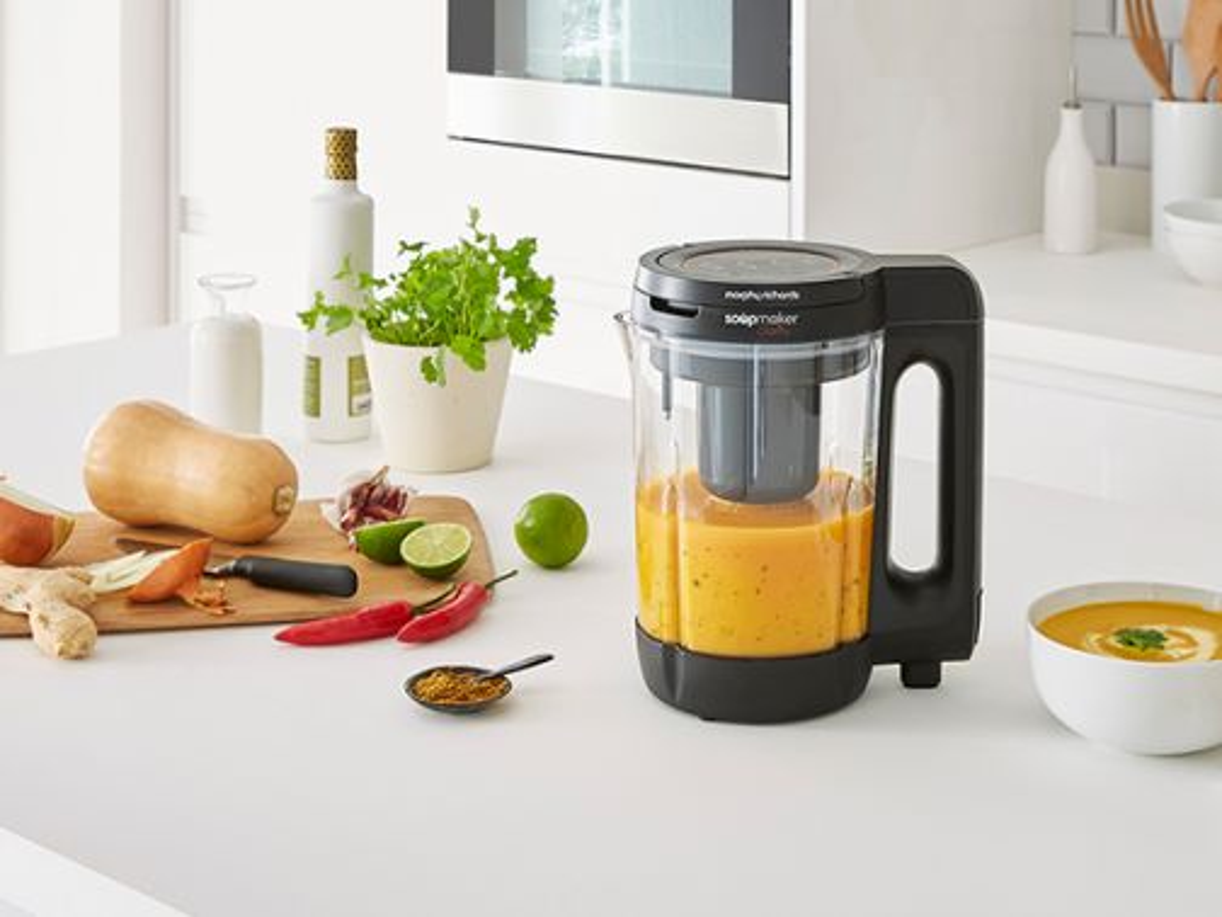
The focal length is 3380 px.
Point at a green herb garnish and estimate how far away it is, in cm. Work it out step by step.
Location: (449, 302)
Edge pixels: (299, 316), (554, 287)
Apparent span = √((554 - 299)² + (316 - 287)²) = 257 px
Actual span ≈ 21.2 cm
Distance = focal length × actual span / apparent span = 3380 × 21.2 / 257 = 278.8 cm
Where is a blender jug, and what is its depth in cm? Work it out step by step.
Location: (796, 471)
Edge pixels: (786, 719), (806, 243)
Apparent span = √((806 - 786)² + (719 - 243)²) = 476 px
Actual span ≈ 32.2 cm
Distance = focal length × actual span / apparent span = 3380 × 32.2 / 476 = 228.6 cm
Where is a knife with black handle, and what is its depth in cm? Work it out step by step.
Location: (270, 571)
Edge pixels: (115, 542), (357, 585)
Apparent span = √((357 - 115)² + (585 - 542)²) = 246 px
Actual span ≈ 18.2 cm
Distance = focal length × actual span / apparent span = 3380 × 18.2 / 246 = 250.1 cm
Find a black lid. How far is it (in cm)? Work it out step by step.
Location: (757, 292)
Edge pixels: (636, 289), (878, 294)
Apparent span = √((878 - 636)² + (294 - 289)²) = 242 px
Actual span ≈ 16.2 cm
Distance = focal length × actual span / apparent span = 3380 × 16.2 / 242 = 226.3 cm
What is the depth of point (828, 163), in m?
3.797
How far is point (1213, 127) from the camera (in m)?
3.898
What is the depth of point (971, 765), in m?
2.224
